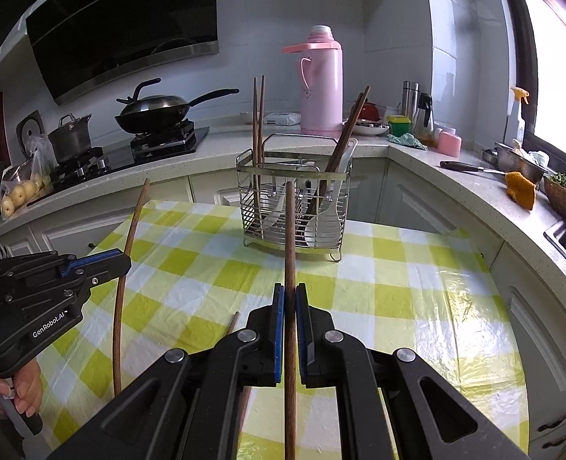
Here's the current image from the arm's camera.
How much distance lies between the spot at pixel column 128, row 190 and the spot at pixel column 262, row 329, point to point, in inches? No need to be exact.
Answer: Around 25 inches
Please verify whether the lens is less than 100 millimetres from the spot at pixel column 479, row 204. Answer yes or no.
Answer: No
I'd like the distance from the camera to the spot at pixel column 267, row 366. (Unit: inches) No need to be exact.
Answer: Around 3 inches
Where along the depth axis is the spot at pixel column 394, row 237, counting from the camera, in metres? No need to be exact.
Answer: Around 0.39 metres
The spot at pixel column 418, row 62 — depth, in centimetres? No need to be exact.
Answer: Around 59 centimetres
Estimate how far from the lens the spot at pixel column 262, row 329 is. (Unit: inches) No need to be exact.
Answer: Around 3 inches
